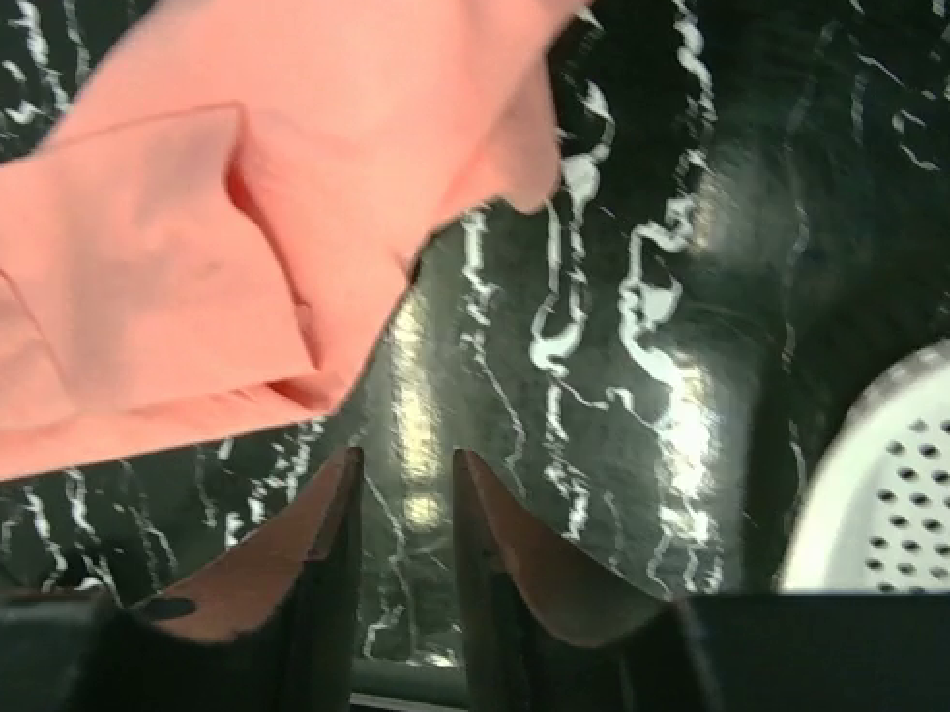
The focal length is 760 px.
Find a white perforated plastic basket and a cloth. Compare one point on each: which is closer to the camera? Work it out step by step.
White perforated plastic basket: at (916, 498), depth ≈ 30.7 cm
Cloth: at (180, 275), depth ≈ 38.1 cm
Comparison: 30.7 < 38.1
Closer: white perforated plastic basket
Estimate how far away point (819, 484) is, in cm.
23.5
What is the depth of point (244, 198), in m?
0.357
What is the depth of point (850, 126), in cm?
27.8
